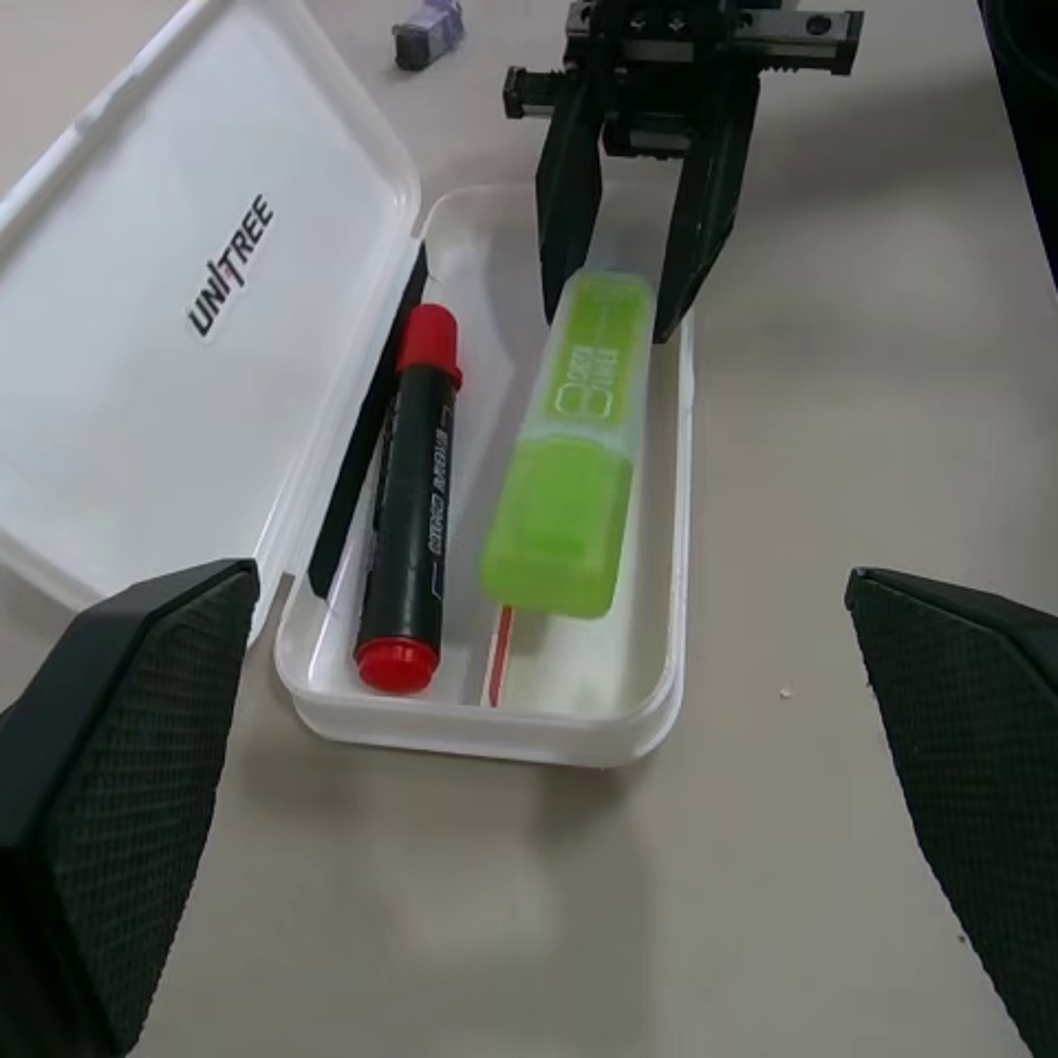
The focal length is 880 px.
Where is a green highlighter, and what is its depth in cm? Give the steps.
Pixel: (558, 523)
Endpoints: (522, 432), (637, 453)
Size in pixels = sqrt((637 - 522)**2 + (453 - 432)**2) = 117 px
Real size ~ 2.6 cm
Depth = focal length * real size / size in pixels = 880 * 2.6 / 117 = 19.6 cm
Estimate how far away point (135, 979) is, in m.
0.068
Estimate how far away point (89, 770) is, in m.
0.062
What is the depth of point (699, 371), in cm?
24.9
